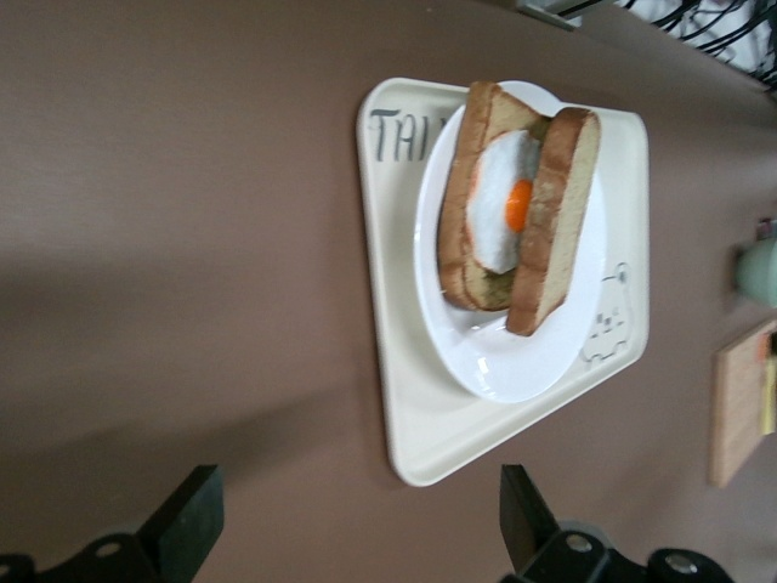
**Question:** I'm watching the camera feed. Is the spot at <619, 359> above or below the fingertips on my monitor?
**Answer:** In the frame, the spot at <619, 359> is above the fingertips.

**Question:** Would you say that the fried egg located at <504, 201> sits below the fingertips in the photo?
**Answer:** No.

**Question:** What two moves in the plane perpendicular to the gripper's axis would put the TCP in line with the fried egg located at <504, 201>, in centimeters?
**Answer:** Move the gripper 8.0 centimeters to the right and 11.0 centimeters up.

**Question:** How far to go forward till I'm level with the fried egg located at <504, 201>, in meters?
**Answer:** Close to 0.138 meters.

